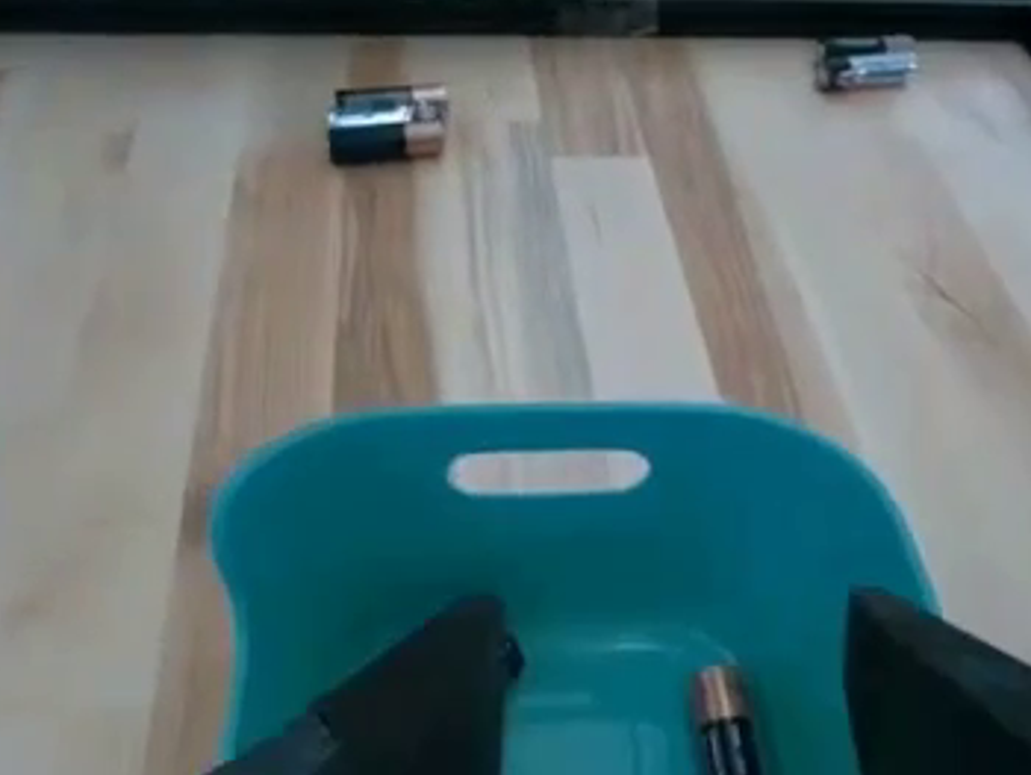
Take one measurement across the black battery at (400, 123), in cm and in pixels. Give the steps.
Actual size ≈ 4.9 cm
Endpoints: (327, 128), (445, 121)
Size in pixels = √((445 − 327)² + (128 − 121)²) = 118 px
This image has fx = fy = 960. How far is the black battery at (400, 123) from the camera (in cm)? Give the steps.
Depth = focal length × actual size / size in pixels = 960 × 4.9 / 118 = 39.9 cm
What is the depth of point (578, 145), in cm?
42.3
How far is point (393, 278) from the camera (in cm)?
35.9
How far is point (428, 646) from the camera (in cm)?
8.9
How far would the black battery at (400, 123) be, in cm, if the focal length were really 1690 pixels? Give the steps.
Depth = focal length × actual size / size in pixels = 1690 × 4.9 / 118 = 70.2 cm
